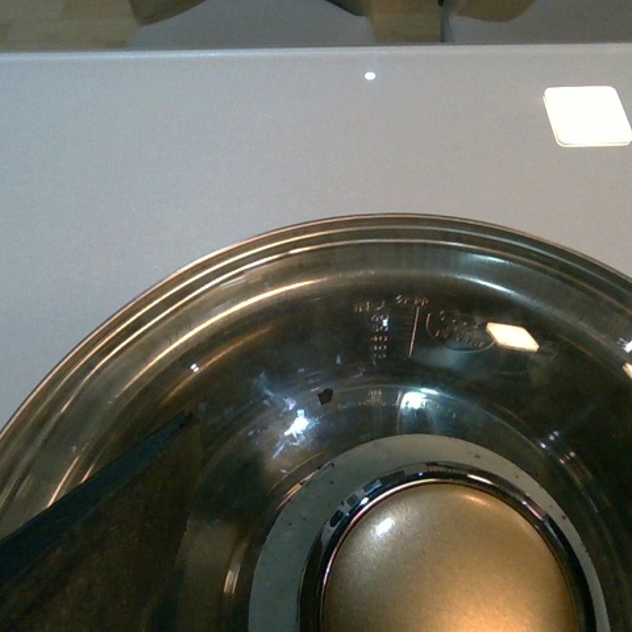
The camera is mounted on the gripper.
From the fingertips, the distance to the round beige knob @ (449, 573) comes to 3 cm.
